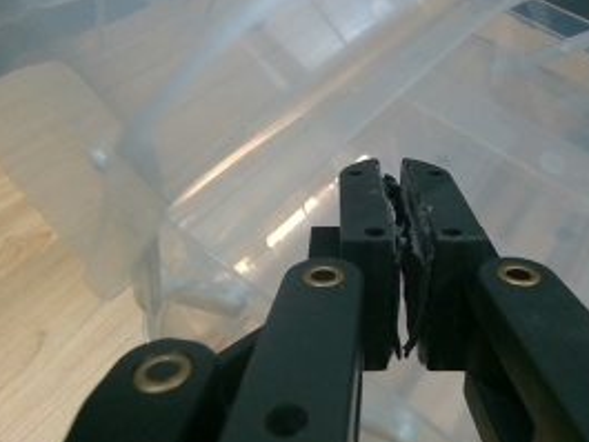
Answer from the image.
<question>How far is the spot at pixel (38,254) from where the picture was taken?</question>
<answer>355 millimetres</answer>
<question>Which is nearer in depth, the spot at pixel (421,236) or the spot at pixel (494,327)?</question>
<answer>the spot at pixel (494,327)</answer>
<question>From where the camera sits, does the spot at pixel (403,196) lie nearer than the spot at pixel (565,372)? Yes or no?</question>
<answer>no</answer>
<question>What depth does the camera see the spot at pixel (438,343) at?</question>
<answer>87 millimetres</answer>
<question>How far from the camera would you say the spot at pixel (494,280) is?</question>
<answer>73 millimetres</answer>
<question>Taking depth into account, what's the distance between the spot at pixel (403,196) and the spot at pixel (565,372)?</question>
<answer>66 millimetres</answer>
